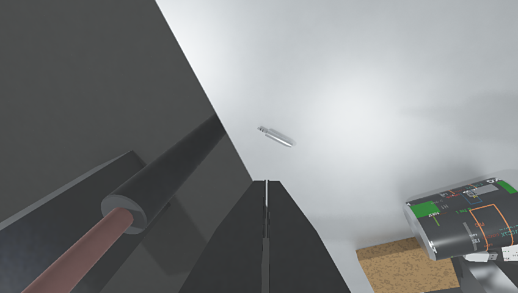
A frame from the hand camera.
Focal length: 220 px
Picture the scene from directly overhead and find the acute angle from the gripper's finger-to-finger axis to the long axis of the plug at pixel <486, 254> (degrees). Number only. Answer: 8
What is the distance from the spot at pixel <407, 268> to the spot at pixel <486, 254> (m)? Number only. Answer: 0.109
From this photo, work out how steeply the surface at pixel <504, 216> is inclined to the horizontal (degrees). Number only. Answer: 37
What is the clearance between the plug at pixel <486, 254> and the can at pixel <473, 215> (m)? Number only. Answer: 0.063
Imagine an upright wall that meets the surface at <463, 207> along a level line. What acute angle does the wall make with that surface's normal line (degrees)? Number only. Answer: 65
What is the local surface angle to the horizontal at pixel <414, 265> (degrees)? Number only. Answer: 0
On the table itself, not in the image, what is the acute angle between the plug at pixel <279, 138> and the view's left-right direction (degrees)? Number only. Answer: 26
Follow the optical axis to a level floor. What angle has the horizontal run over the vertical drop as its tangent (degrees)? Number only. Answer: 25
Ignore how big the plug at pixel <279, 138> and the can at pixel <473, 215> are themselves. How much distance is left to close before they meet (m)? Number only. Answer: 0.170
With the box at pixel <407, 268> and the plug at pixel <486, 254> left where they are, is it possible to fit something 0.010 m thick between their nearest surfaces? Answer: yep
